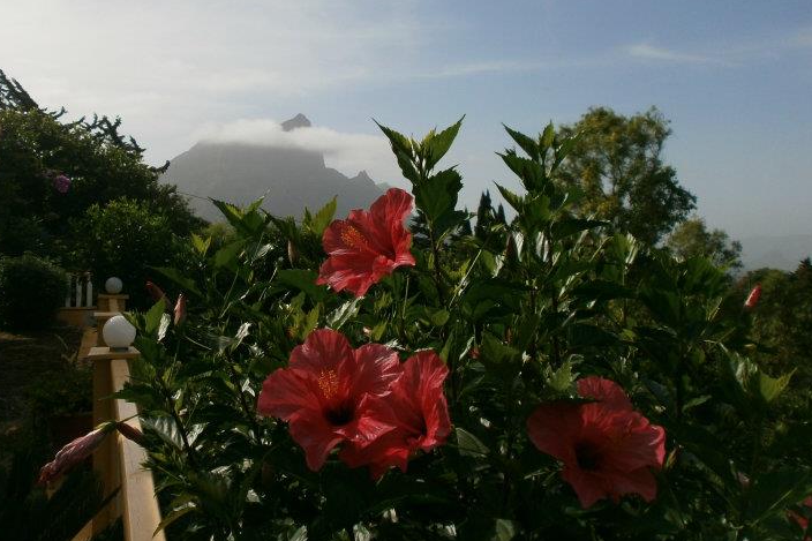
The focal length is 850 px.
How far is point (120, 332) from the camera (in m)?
3.799
